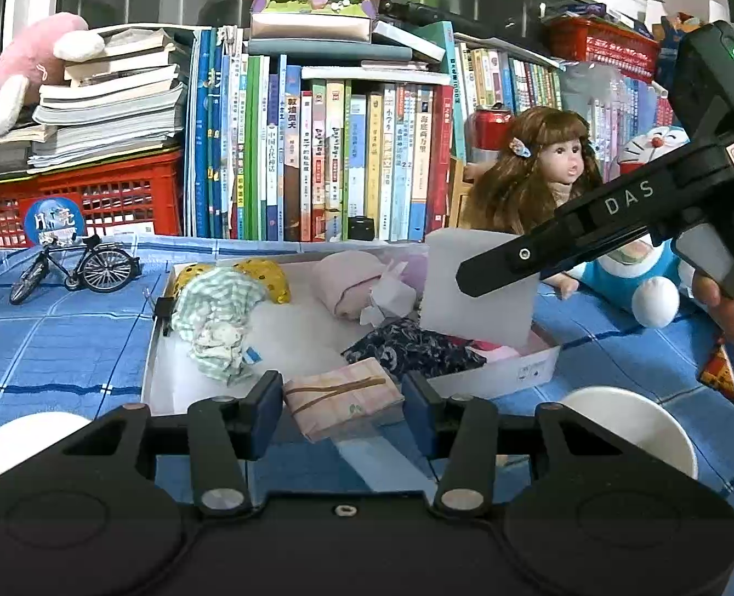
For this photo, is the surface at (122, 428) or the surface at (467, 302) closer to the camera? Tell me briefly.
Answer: That would be the surface at (122, 428).
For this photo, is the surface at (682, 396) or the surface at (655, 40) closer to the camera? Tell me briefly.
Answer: That would be the surface at (682, 396).
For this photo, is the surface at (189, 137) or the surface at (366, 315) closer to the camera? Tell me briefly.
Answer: That would be the surface at (366, 315).
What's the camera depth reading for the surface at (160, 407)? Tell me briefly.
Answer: It's 23.0cm away.
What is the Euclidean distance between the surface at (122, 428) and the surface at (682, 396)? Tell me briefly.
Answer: About 40.4cm apart.
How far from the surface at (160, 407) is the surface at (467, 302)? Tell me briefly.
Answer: Estimated: 19.5cm.
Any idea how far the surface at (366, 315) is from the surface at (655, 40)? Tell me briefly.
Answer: 78.4cm or so.
